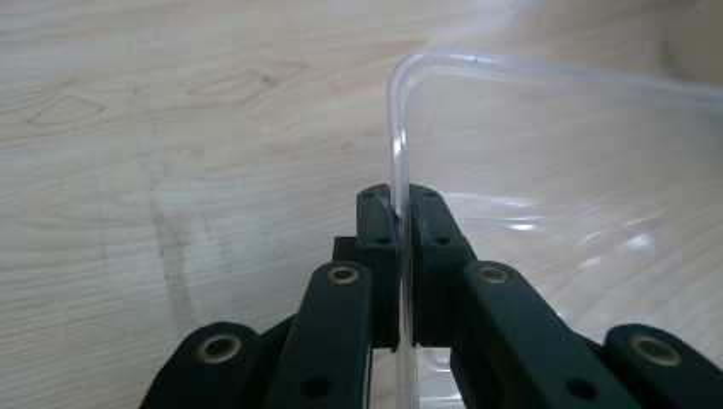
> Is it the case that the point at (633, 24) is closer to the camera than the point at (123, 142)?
Nope
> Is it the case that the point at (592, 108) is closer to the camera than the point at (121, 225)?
Nope
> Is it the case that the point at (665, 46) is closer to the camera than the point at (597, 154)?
Nope
